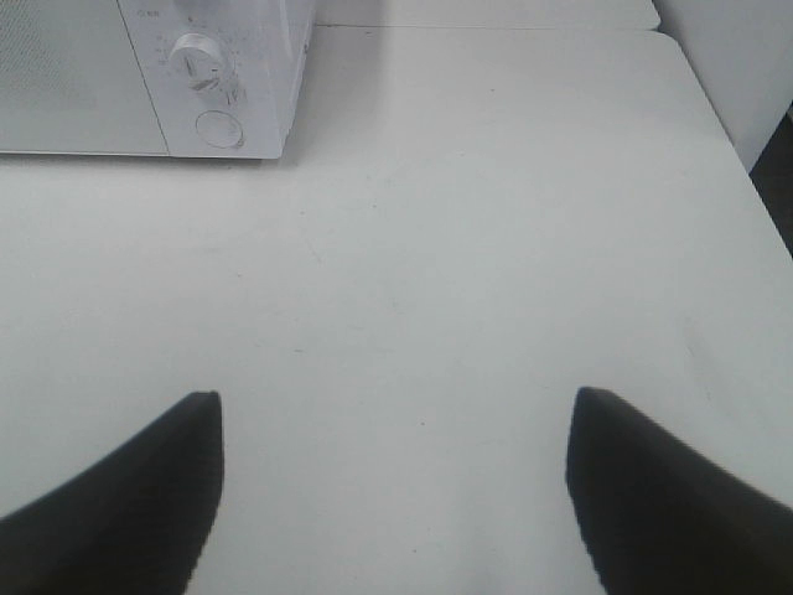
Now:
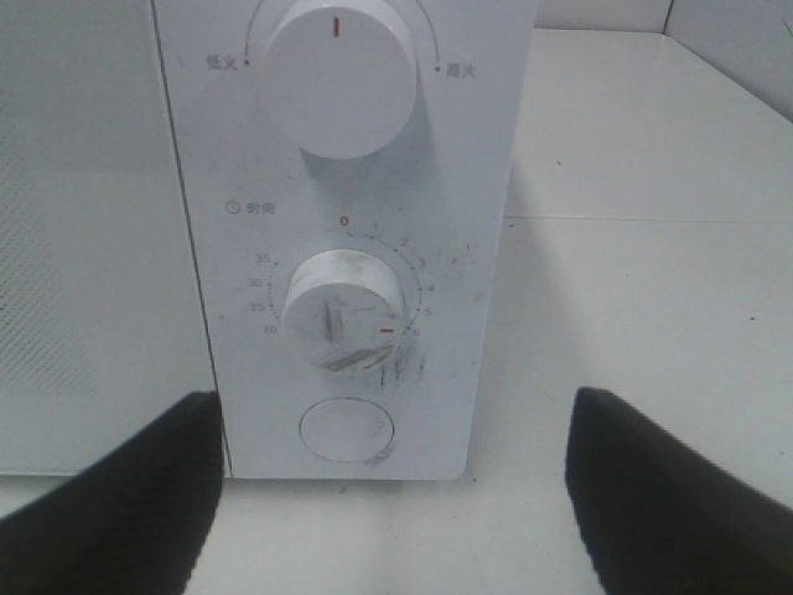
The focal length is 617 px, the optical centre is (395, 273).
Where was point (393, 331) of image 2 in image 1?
[217, 70]
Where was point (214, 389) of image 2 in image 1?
[151, 106]
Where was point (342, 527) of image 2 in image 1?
[226, 181]
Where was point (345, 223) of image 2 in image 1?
[191, 20]
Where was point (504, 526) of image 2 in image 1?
[305, 182]
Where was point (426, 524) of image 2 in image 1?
[267, 181]
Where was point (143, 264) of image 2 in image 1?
[108, 41]
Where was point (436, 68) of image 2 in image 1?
out of view
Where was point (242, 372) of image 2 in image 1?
[162, 96]
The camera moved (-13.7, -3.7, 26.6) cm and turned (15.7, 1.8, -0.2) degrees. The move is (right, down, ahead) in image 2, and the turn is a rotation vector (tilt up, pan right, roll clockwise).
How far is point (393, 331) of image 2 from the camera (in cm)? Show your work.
Match in image 1: (217, 70)
Lens distortion: small
Corrected for the turn = (217, 70) rotated by (-15.7, -1.8, 0.2) degrees = (206, 244)
Disparity in x = 206 - 393 = -187 px
Pixels from centre = 206 - 395 = -189 px
Depth = (focal length * move right - pixels from centre * move ahead) / disparity = (617 * (-13.7) - (-189) * 26.6) / (-187) = (-8452.9 - (-5027.4)) / (-187) = -3425.5 / (-187) = 18.3 cm
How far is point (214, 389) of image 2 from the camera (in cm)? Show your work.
Match in image 1: (151, 106)
Lens distortion: small
Corrected for the turn = (151, 106) rotated by (-15.7, -1.8, 0.2) degrees = (138, 277)
Disparity in y = 277 - 389 = -112 px
Pixels from centre = 277 - 273 = 4 px
Depth = (focal length * move down - pixels from centre * move ahead) / disparity = (617 * (-3.7) - 4 * 26.6) / (-112) = (-2282.9 - 106.4) / (-112) = -2389.3 / (-112) = 21.3 cm
